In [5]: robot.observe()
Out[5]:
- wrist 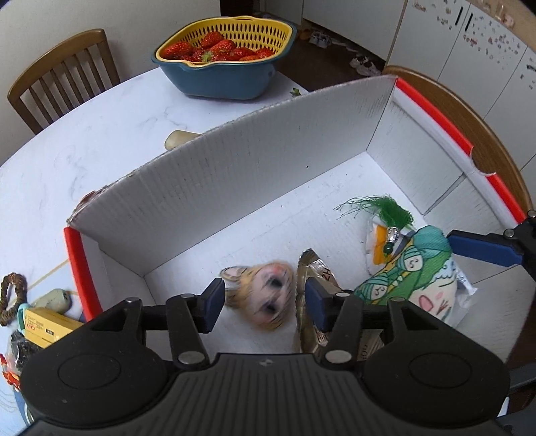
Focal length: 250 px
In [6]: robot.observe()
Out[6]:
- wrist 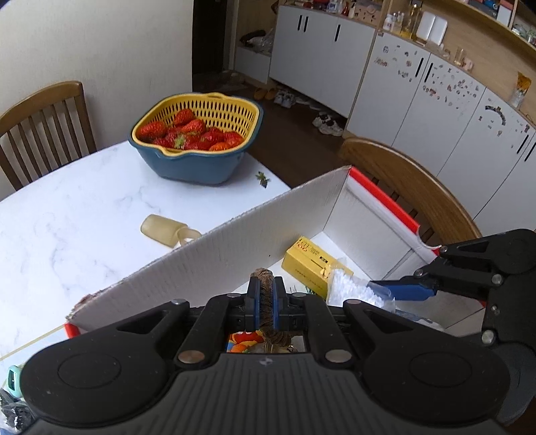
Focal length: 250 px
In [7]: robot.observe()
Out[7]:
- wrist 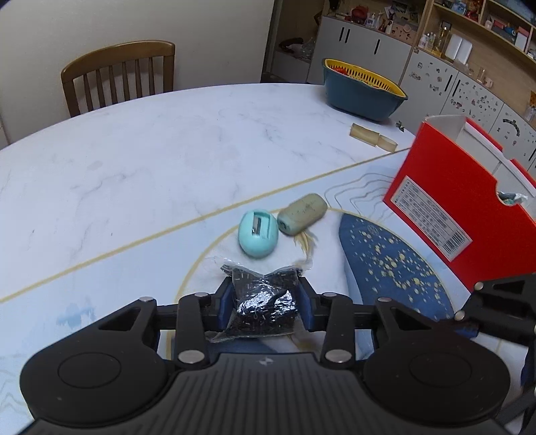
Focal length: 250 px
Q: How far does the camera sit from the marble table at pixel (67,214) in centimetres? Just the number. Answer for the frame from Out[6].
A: 28.5
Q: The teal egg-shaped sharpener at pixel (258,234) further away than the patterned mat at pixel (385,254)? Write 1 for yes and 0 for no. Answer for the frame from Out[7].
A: 0
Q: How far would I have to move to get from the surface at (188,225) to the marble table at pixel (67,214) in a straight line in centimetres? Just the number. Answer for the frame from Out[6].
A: 20.1
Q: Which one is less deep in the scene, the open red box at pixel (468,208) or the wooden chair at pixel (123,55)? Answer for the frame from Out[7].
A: open red box
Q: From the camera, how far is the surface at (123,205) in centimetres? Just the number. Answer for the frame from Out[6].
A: 31.0
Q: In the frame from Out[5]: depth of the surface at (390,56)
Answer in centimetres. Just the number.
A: 137.5
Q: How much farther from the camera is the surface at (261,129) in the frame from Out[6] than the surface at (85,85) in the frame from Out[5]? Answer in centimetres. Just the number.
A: 118.8
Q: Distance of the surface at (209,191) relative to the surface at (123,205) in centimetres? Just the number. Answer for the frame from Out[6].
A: 12.7
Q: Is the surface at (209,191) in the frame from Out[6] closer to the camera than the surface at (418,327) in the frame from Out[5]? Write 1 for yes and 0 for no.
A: 0
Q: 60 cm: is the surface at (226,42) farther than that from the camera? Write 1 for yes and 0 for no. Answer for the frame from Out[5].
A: 0
